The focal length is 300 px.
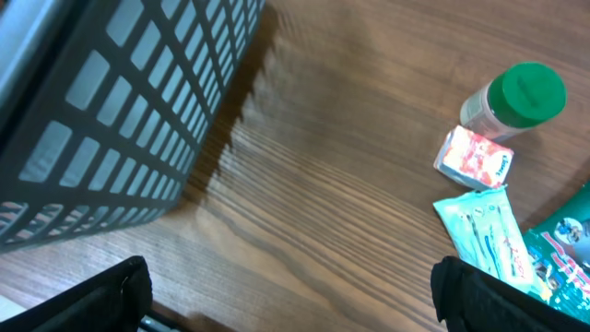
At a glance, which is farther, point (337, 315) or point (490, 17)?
point (490, 17)

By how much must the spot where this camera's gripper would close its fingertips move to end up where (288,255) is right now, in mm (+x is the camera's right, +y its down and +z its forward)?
(-8, 69, 252)

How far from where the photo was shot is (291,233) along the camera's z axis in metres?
0.353

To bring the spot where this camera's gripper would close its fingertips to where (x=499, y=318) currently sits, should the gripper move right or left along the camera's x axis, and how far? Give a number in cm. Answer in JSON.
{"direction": "right", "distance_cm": 4.8}

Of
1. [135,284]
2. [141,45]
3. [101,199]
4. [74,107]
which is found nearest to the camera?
[135,284]

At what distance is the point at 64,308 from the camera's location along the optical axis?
0.062 m

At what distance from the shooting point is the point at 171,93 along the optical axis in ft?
0.711

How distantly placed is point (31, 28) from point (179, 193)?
9.73 inches

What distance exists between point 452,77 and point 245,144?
29.0 cm

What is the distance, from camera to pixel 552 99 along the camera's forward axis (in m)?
0.298

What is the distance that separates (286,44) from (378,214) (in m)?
0.257

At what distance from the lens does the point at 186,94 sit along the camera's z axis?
244 millimetres

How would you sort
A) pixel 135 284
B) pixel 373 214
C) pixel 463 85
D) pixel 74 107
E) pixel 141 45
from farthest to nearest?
pixel 463 85, pixel 373 214, pixel 141 45, pixel 74 107, pixel 135 284

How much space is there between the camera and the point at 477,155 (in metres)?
0.346

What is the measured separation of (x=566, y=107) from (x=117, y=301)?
52.3cm

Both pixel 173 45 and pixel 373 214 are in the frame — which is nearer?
pixel 173 45

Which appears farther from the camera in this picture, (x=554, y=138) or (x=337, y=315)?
(x=554, y=138)

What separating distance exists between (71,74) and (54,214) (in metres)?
0.073

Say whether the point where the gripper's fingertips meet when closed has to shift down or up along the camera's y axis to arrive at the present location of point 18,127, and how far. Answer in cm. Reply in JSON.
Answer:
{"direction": "up", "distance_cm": 4.8}

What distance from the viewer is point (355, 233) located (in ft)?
1.157

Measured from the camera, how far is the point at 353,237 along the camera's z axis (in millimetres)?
352

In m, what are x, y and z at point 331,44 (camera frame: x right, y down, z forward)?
(0.049, -0.168, 0.411)

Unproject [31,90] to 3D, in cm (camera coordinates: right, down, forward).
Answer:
(-9.6, -2.8, 10.8)

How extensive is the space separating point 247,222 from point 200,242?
59mm

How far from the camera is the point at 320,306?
1.096ft

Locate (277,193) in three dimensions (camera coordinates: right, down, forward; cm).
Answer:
(-2.3, 3.2, 36.4)

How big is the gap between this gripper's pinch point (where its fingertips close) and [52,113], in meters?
0.116
